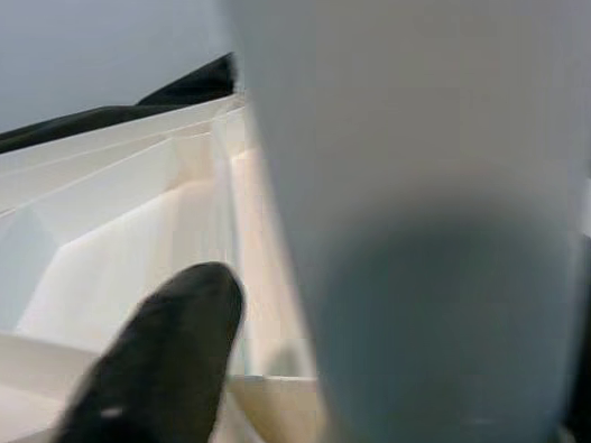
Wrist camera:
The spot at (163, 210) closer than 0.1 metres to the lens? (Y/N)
N
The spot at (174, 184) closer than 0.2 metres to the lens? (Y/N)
N
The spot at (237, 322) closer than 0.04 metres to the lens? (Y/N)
N
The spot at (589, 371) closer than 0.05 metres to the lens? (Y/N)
N
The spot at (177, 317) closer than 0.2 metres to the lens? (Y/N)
Y
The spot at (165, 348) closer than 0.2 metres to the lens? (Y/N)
Y
